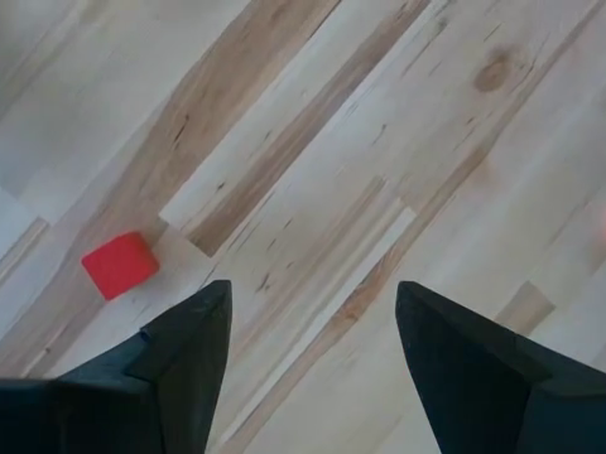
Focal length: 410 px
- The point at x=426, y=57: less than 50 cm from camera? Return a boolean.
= true
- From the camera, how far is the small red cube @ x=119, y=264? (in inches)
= 8.8
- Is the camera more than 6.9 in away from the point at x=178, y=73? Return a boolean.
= true
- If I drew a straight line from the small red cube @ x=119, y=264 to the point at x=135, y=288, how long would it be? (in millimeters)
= 34
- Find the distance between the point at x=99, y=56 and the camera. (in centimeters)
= 24.2
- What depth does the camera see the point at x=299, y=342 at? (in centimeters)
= 27.2
